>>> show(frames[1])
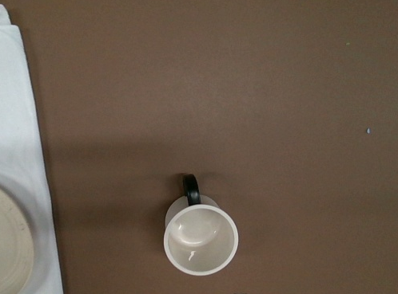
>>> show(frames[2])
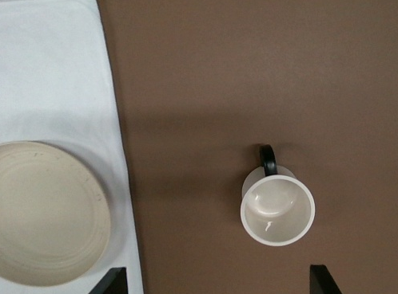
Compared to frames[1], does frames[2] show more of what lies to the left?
Yes.

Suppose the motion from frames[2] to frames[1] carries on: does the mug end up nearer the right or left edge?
Left.

